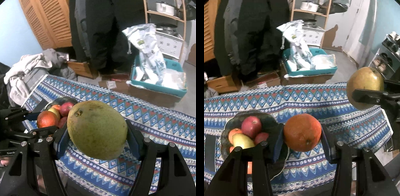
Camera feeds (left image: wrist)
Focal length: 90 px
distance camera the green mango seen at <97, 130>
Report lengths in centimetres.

7.2

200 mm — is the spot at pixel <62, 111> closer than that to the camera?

no

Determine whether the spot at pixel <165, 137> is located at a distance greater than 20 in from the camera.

no

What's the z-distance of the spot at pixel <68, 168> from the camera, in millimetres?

250

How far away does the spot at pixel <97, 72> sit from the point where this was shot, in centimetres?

100.6

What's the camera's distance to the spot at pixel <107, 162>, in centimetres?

26.4

